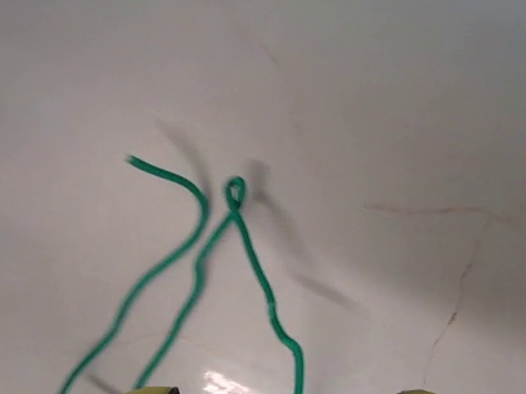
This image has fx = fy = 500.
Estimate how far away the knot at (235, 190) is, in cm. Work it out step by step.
Real span: about 1.3 cm
Edge pixels: (235, 176), (235, 212)
Span in pixels = 212 - 176 = 36 px
Depth = focal length * real span / span in pixels = 500 * 1.3 / 36 = 18.1 cm
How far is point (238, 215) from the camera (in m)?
0.177
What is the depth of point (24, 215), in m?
0.205
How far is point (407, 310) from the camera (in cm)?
16.1
